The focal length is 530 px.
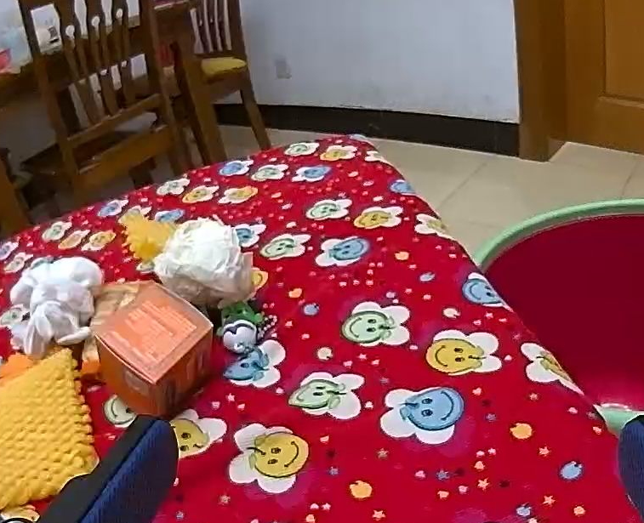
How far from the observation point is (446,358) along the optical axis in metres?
0.263

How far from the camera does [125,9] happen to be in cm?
120.0

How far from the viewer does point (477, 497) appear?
0.619 feet

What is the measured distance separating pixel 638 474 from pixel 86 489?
0.108 meters

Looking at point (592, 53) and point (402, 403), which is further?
point (592, 53)

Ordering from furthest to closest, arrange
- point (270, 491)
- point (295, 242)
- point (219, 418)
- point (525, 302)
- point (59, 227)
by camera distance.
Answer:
point (59, 227) > point (525, 302) > point (295, 242) > point (219, 418) > point (270, 491)

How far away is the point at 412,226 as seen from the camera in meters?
0.376

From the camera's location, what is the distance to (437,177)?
172.8 centimetres

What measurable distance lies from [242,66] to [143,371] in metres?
1.739

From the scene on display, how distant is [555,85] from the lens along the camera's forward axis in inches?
63.13

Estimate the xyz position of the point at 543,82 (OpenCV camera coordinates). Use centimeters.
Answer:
(72.0, -60.7, 157.2)

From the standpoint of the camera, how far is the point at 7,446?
23.9cm

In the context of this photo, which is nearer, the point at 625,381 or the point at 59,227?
the point at 625,381

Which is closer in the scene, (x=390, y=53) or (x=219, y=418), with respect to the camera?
(x=219, y=418)

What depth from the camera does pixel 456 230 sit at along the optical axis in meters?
1.436

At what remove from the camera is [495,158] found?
176.2cm

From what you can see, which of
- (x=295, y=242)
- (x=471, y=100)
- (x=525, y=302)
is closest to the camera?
(x=295, y=242)

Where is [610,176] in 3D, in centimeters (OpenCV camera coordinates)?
(92.8, -28.3, 151.2)

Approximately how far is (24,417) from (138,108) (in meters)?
1.261

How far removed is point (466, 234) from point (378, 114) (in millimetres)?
844

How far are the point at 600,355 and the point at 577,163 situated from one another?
1353mm

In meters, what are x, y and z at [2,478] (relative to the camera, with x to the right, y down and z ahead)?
(-0.175, 0.111, 0.225)

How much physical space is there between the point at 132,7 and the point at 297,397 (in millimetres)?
1396
